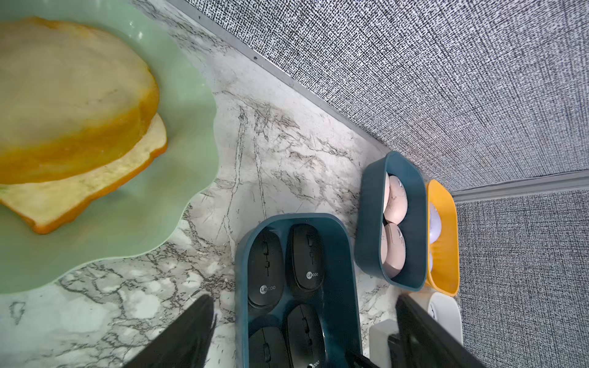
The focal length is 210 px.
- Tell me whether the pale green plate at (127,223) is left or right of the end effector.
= left
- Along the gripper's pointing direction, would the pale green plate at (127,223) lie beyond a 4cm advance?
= yep
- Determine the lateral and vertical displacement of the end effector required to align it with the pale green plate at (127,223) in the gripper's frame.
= 15.4cm left, 2.1cm down
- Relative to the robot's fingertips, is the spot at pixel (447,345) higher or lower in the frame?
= lower
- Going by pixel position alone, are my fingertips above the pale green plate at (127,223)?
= nope
